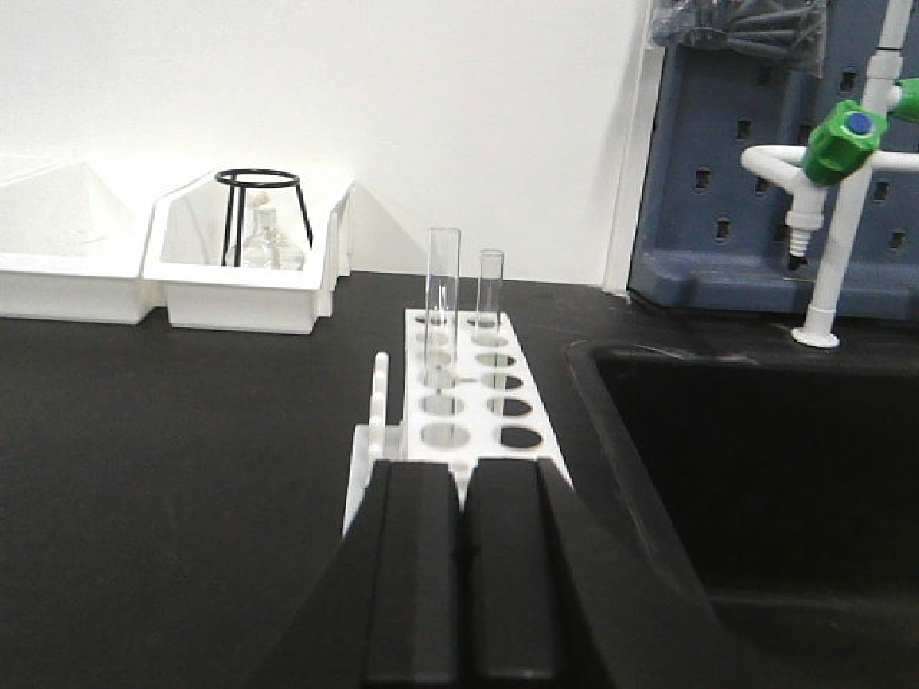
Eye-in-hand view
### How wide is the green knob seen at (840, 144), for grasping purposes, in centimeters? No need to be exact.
About 4cm across.

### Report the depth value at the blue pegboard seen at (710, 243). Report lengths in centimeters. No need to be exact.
Close to 83cm.

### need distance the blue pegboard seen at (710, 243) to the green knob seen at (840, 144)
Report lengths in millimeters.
Best guess: 353mm.

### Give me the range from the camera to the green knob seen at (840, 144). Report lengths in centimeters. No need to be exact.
48cm.

